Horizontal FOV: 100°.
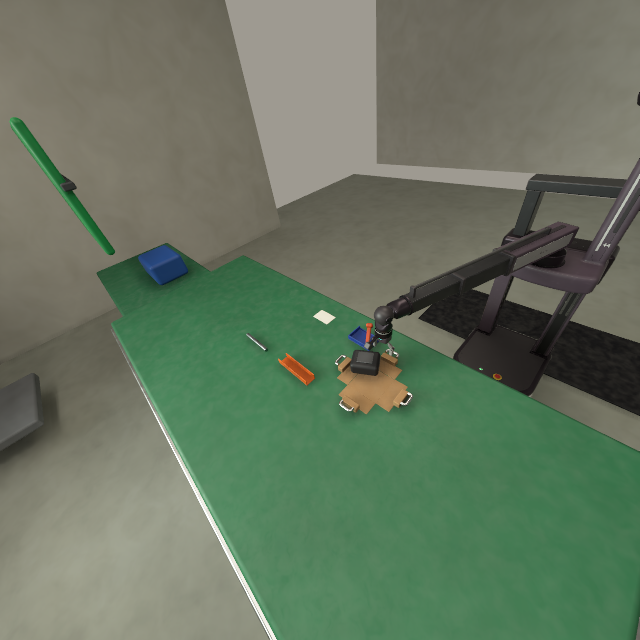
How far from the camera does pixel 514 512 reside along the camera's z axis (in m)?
0.747

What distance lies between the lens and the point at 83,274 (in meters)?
3.167

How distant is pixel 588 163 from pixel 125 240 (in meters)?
7.075

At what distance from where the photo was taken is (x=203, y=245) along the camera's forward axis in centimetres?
399.4

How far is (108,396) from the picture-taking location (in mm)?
2406

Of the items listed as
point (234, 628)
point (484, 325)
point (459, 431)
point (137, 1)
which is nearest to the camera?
point (459, 431)

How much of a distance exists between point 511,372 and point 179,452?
6.215 feet

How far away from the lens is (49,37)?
2352mm

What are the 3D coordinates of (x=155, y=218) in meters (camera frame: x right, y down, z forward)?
(-2.113, -1.304, 3.438)

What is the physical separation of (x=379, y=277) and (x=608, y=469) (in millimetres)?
2570

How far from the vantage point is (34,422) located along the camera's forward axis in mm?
1991

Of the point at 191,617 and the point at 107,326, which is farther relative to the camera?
the point at 107,326

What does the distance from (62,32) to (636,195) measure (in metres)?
4.304

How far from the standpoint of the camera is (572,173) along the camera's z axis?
15.037 feet

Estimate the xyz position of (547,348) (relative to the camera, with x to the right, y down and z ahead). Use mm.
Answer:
(1448, 181, 1704)

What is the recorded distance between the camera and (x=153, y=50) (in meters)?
2.821

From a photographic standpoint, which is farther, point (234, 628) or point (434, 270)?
point (434, 270)

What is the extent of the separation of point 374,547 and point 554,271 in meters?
1.350

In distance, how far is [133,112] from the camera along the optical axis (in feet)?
9.534

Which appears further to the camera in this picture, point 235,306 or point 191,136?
point 191,136

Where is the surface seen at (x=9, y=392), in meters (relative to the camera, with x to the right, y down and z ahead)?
(-2.614, 0.610, 2.254)

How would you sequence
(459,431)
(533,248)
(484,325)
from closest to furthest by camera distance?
(459,431)
(533,248)
(484,325)

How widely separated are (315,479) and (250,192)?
426.5 cm
